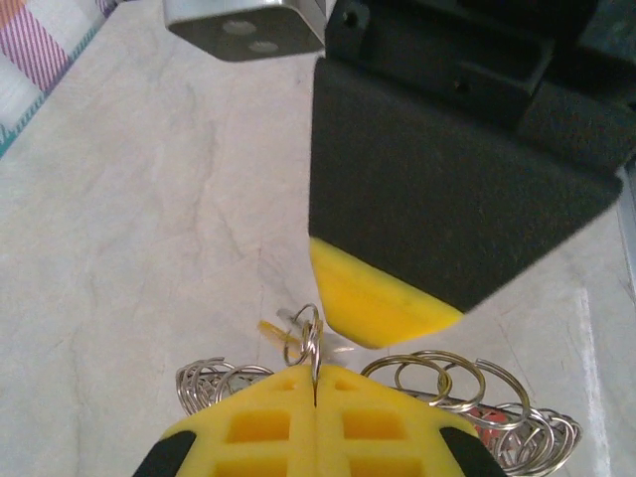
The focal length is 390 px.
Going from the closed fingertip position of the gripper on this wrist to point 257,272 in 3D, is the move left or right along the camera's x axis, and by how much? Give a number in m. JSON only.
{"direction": "left", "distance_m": 0.048}

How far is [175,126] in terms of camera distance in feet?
1.552

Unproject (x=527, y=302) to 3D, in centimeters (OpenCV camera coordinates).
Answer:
(15.2, 4.4, 27.4)

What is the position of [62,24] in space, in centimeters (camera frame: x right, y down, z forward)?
(-41.7, -35.9, 64.3)

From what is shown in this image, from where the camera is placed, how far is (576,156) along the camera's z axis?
6.3 centimetres

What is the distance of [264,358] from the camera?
0.297m

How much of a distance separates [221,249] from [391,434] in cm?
30.8

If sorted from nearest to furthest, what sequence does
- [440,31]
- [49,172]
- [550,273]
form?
[440,31] → [550,273] → [49,172]

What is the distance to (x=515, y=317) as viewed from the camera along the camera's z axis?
271 millimetres

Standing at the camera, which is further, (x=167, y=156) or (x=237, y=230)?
(x=167, y=156)

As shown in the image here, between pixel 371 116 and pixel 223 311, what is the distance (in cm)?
28.4

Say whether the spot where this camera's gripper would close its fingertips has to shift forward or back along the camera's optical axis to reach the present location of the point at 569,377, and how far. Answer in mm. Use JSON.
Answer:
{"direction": "forward", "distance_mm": 152}

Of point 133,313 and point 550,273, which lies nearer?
point 550,273

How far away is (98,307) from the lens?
1.178ft

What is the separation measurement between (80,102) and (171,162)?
0.233 m

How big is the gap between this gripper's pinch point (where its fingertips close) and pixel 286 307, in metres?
0.225

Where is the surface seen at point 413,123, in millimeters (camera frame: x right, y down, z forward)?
(17, -20, 67)

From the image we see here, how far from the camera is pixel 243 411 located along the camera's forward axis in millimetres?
70

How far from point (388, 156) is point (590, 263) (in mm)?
281

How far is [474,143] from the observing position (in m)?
0.065

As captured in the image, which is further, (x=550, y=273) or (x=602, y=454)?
(x=550, y=273)

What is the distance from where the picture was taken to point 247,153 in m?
0.418

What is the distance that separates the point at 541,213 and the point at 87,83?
0.674 m

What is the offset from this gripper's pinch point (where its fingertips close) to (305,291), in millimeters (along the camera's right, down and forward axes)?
(-6, 7, 226)

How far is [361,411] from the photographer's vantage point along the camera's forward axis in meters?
0.070

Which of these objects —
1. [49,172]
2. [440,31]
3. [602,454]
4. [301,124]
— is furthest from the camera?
[49,172]

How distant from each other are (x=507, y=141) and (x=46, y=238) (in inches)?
19.07
